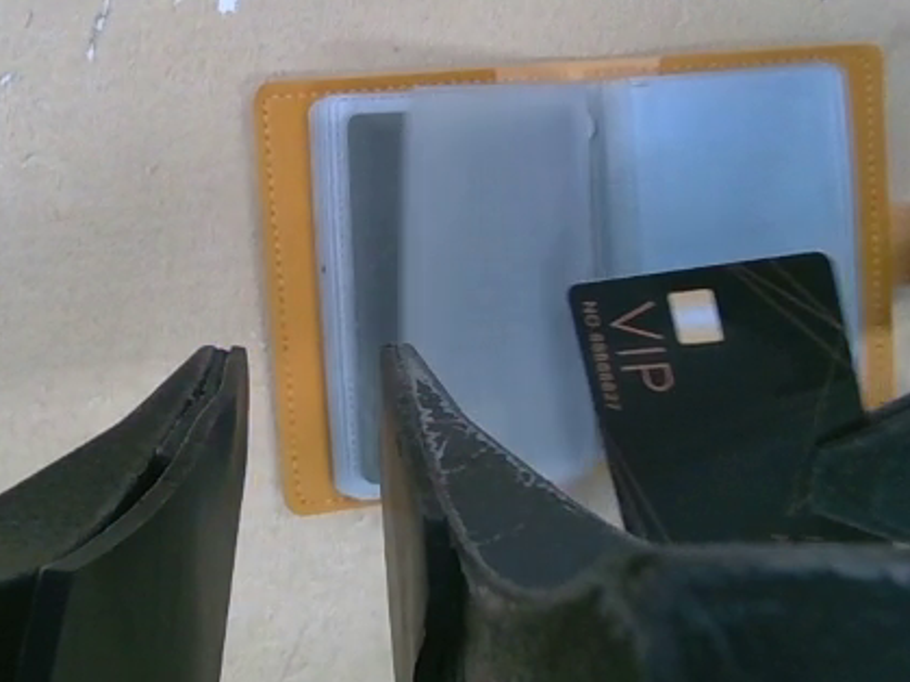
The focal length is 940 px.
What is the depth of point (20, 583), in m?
0.051
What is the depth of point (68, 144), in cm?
21.4
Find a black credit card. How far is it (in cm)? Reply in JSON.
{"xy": [713, 342], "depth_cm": 18.4}
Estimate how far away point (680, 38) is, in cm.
23.4
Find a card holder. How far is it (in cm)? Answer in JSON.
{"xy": [502, 192], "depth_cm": 21.6}
